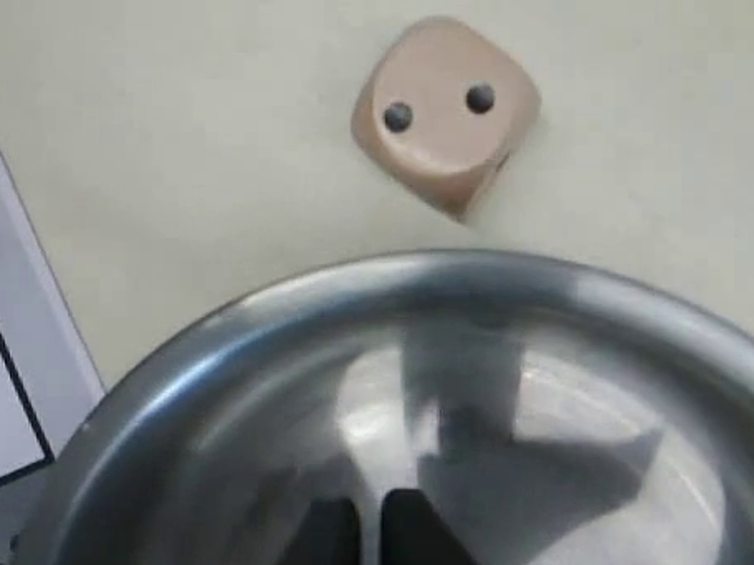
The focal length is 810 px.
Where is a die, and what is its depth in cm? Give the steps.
Location: (448, 113)
Opposite edges: (394, 178), (493, 43)
Apparent span = √((493 − 394)² + (178 − 43)²) = 167 px
True span ≈ 3.1 cm
Distance = focal length × true span / apparent span = 810 × 3.1 / 167 = 15.0 cm
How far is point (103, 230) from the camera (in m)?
0.20
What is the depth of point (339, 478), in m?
0.19
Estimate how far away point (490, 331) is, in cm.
17.6
